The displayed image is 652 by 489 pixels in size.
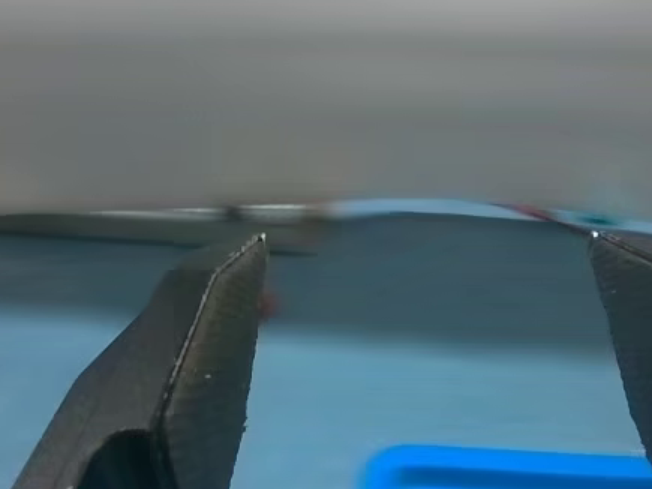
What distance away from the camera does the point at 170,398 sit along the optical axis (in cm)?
6.6

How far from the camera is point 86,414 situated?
65 mm

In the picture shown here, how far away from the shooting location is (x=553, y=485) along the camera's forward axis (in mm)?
288

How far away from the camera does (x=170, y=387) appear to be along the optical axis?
66 mm

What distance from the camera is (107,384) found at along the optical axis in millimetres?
67

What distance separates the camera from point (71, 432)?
2.51 inches

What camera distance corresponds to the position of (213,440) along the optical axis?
7.6 cm

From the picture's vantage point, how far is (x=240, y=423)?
87mm

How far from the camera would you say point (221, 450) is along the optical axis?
0.08 meters

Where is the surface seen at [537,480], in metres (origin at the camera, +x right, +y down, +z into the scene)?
(0.104, 0.116, 0.289)

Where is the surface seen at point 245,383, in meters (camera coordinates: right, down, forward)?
(-0.012, 0.020, 0.090)

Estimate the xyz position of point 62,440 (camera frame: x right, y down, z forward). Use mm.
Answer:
(-27, 20, 63)
